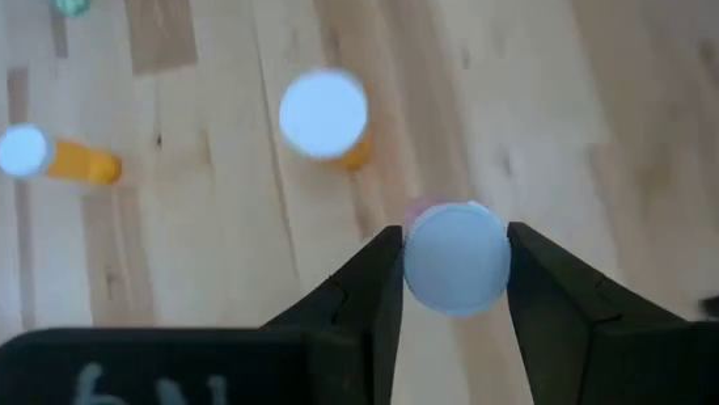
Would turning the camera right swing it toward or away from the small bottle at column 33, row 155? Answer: away from
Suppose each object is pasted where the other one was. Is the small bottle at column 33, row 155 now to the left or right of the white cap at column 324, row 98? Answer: right
